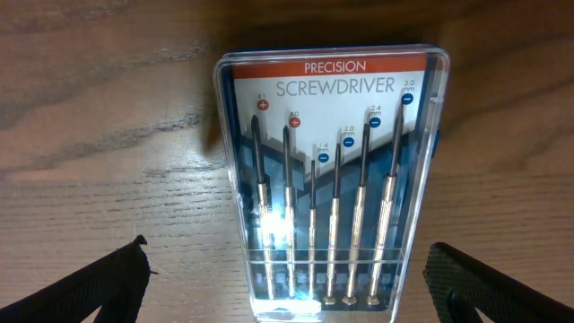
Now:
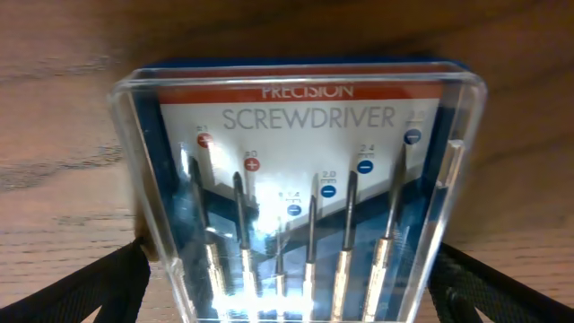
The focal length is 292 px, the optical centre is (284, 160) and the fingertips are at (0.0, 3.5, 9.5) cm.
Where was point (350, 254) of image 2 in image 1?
[365, 190]
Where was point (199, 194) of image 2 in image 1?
[258, 145]
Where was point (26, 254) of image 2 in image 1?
[118, 202]
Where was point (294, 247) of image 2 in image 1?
[323, 184]
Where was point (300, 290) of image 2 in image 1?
[327, 223]
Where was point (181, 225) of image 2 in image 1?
[244, 168]
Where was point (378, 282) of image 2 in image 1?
[386, 214]
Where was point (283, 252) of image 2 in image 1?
[316, 188]
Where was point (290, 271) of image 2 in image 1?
[320, 206]
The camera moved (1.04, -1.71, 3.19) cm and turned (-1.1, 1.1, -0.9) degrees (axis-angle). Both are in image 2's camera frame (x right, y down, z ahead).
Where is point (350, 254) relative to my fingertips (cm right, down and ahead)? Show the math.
Same point in image 1: (365, 190)
Lens distortion: small
Without the rotation = (365, 190) rotated by (1.1, -1.1, 0.9) degrees = (358, 185)
Disparity in y = 185 - 254 = -69 px
Pixels from centre = 185 - 160 = 25 px
Depth = (focal length * move down - pixels from centre * move ahead) / disparity = (292 * (-1.71) - 25 * 3.19) / (-69) = (-499.32 - 79.75) / (-69) = -579.07 / (-69) = 8.4 cm
Right of the camera = (x - centre x) * depth / focal length = (350 - 284) * 8.4 / 292 = 1.9 cm
Down from the camera = (y - centre y) * depth / focal length = (254 - 160) * 8.4 / 292 = 2.7 cm
Offset = (right, down, depth) - fingertips = (1.9, 2.7, 8.4) - (0.0, 3.5, 9.5) = (1.9, -0.8, -1.1) cm
Between the fingers? maybe
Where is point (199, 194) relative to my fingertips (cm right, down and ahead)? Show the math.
Same point in image 1: (258, 145)
Lens distortion: small
Without the rotation = (258, 145) rotated by (1.1, -1.1, 0.9) degrees = (253, 139)
Disparity in y = 139 - 194 = -55 px
Pixels from centre = 139 - 160 = -21 px
Depth = (focal length * move down - pixels from centre * move ahead) / disparity = (292 * (-1.71) - (-21) * 3.19) / (-55) = (-499.32 - (-66.99)) / (-55) = -432.33 / (-55) = 7.9 cm
Right of the camera = (x - centre x) * depth / focal length = (199 - 284) * 7.9 / 292 = -2.3 cm
Down from the camera = (y - centre y) * depth / focal length = (194 - 160) * 7.9 / 292 = 0.9 cm
Offset = (right, down, depth) - fingertips = (-2.3, 0.9, 7.9) - (0.0, 3.5, 9.5) = (-2.3, -2.6, -1.6) cm
Between the fingers? no
